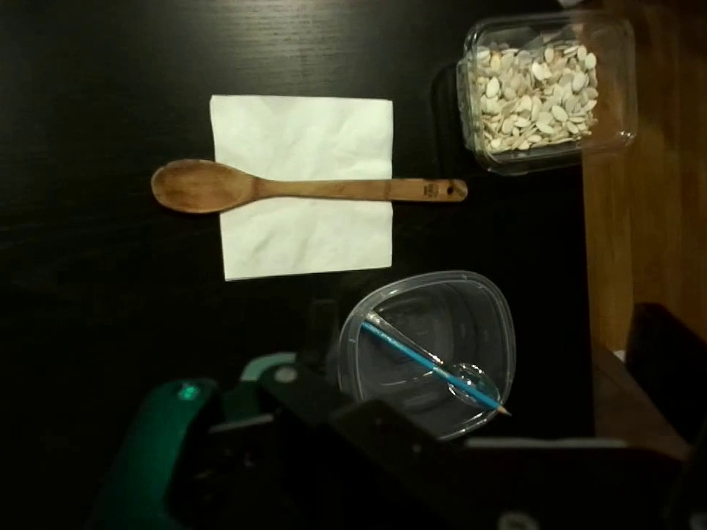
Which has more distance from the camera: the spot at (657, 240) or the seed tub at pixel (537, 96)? The spot at (657, 240).
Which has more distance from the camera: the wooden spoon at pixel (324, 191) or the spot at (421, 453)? The wooden spoon at pixel (324, 191).
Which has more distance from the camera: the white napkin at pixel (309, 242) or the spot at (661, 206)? The spot at (661, 206).
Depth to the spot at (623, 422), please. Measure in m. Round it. ~1.16 m.
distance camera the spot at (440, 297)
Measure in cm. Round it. ~54 cm.
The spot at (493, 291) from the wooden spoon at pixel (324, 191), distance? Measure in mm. ~184 mm.
